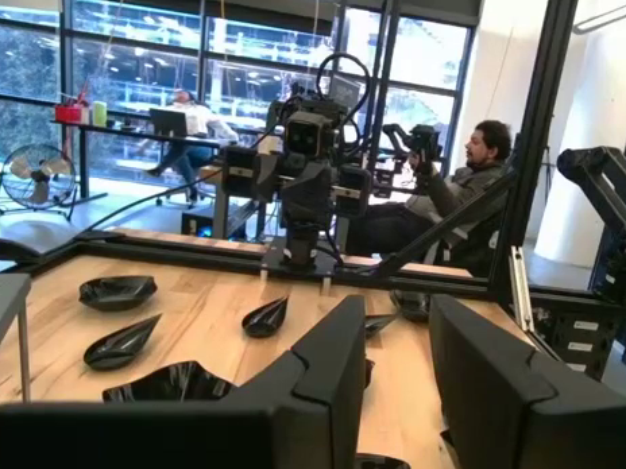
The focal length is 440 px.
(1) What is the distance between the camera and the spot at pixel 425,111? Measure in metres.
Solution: 4.50
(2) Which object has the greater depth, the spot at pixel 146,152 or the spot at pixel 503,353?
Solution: spot at pixel 146,152
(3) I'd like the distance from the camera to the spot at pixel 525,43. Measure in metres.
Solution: 4.18
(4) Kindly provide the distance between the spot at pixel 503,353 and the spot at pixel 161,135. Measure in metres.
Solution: 4.13
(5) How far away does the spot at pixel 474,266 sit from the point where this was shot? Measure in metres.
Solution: 2.21
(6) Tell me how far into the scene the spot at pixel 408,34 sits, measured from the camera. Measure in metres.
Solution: 4.40
